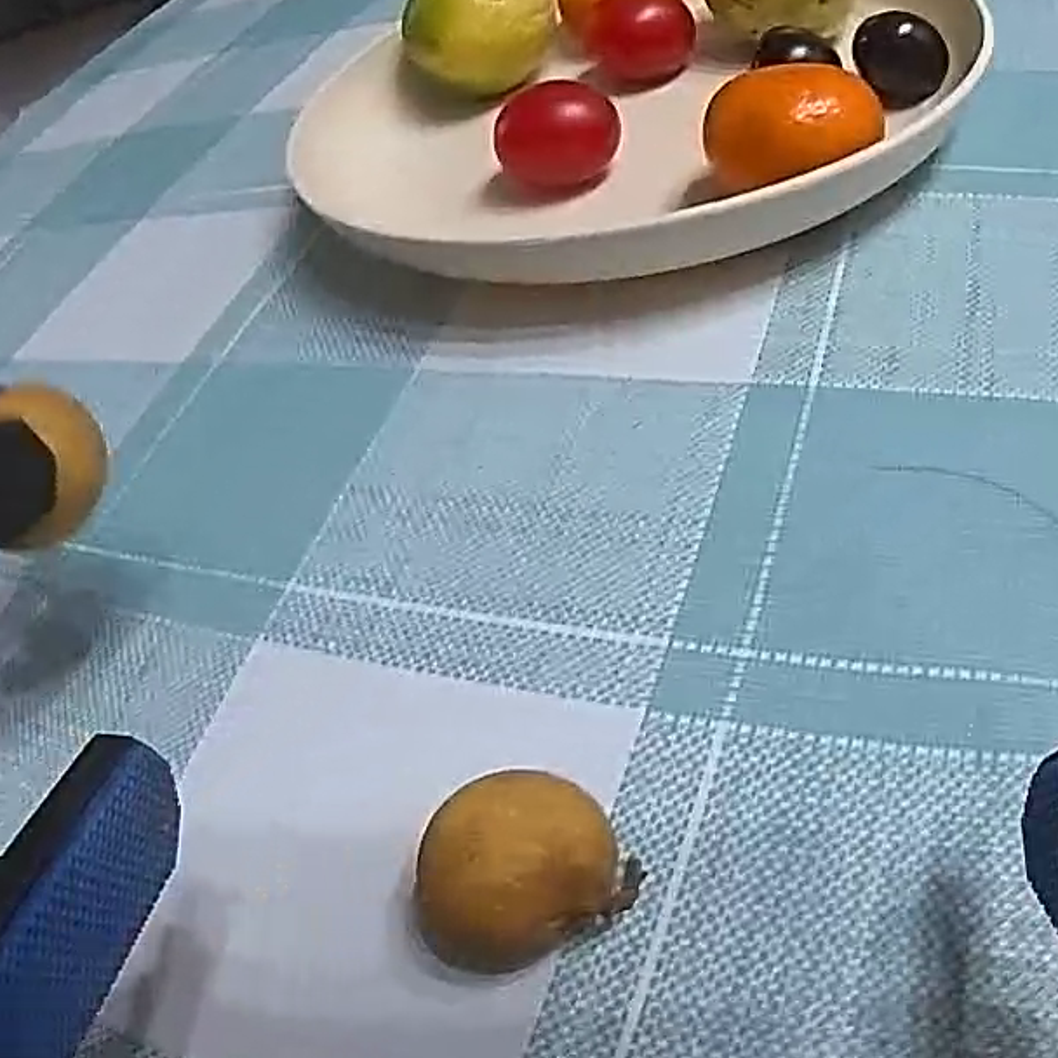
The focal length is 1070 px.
How wide should I open the fingers to get around the tomato at (552, 136), in inches? Just the number.
=> 1.3
Which is farther away in this picture, the tomato at (552, 136) or the cream plate?
=> cream plate
If I drew a straight line from the tomato at (552, 136) to the cream plate at (388, 159), how long would it be, in inches? Just the number.
=> 2.9
